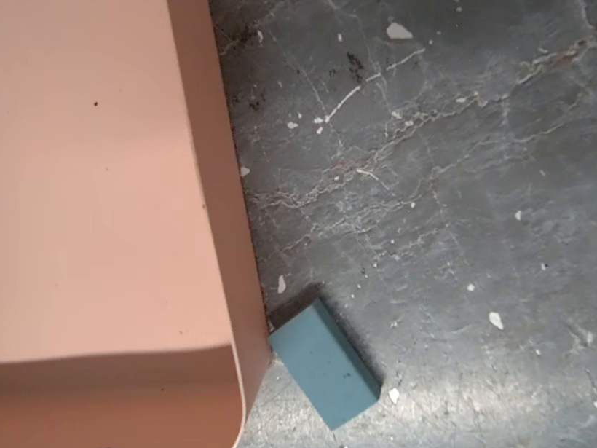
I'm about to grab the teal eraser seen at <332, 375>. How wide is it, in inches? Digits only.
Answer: 1.0
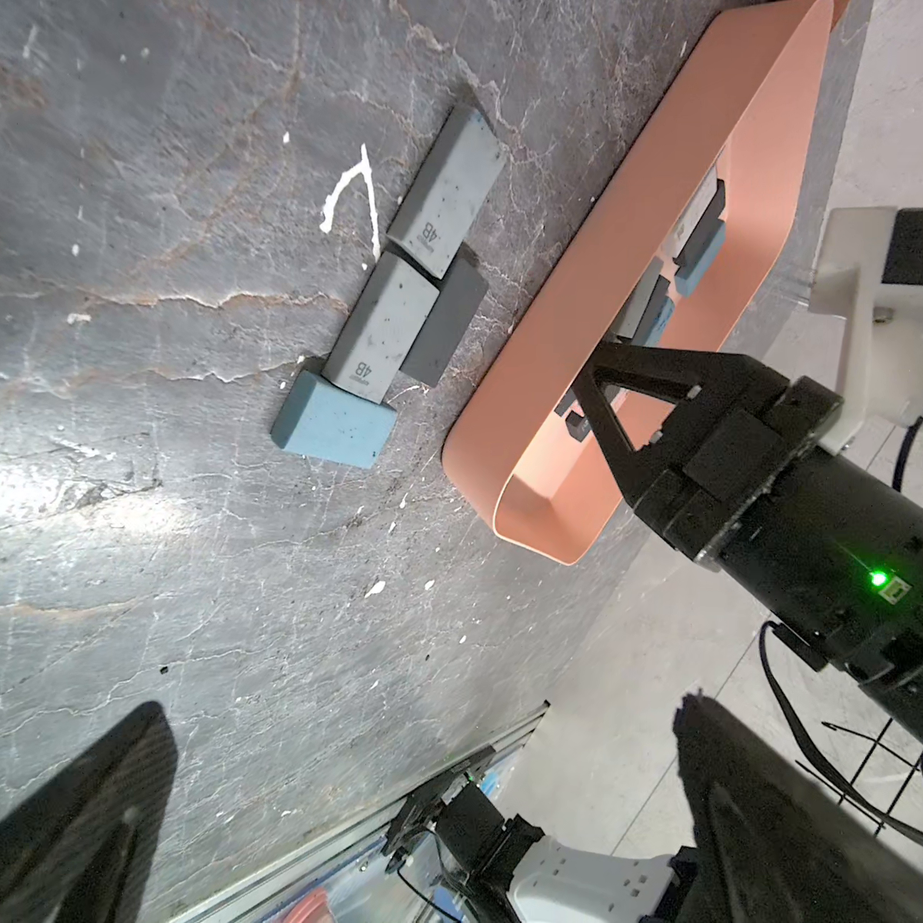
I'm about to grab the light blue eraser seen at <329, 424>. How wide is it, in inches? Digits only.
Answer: 0.9
